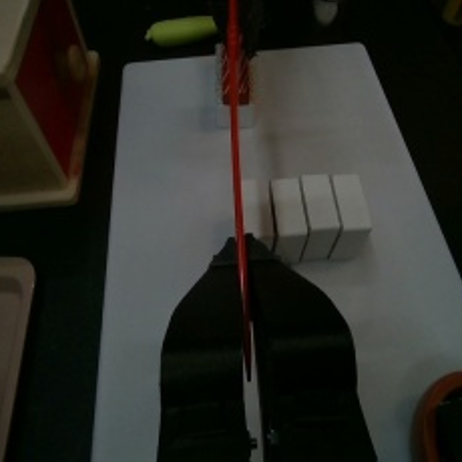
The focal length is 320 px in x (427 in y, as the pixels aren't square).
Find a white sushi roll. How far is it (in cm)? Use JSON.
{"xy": [314, 217], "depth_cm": 21.6}
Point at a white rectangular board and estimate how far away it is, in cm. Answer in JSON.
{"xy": [175, 189], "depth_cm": 27.3}
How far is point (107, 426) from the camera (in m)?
0.20
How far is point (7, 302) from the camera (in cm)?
23.3
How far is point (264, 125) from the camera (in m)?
0.30
